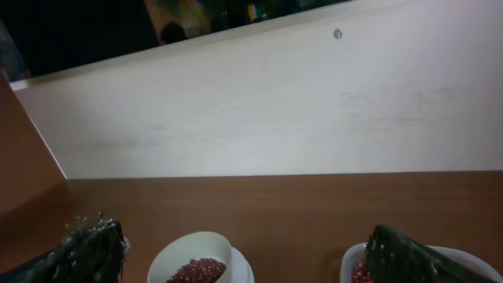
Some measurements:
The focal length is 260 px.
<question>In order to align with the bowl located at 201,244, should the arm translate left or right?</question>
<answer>Should be left.</answer>
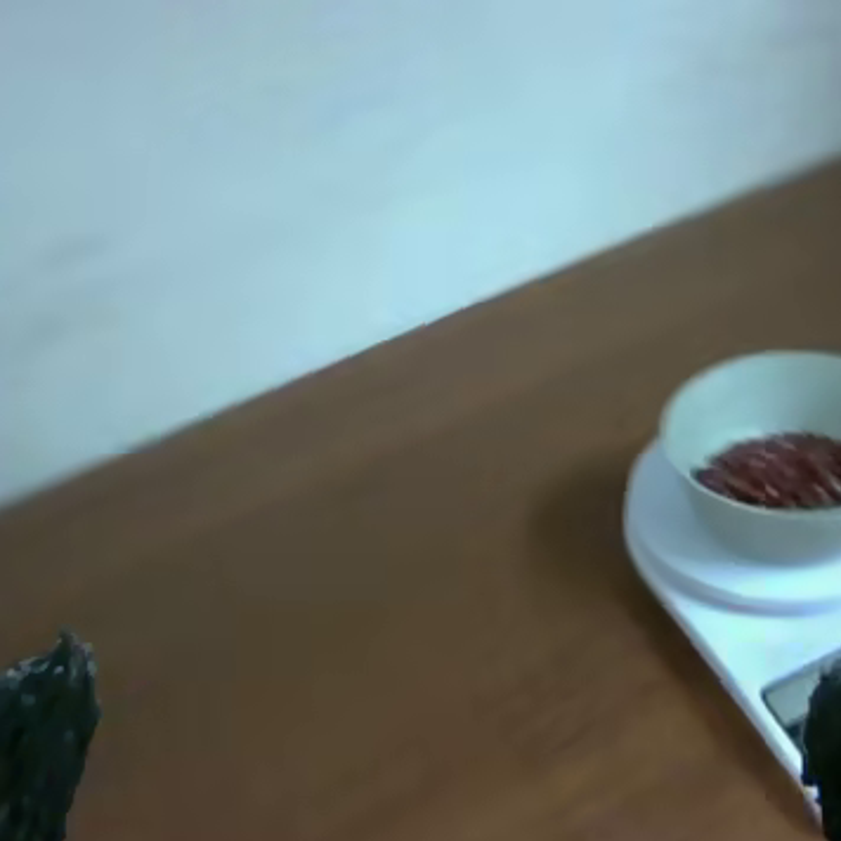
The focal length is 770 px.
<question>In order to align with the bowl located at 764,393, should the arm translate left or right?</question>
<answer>Should be right.</answer>
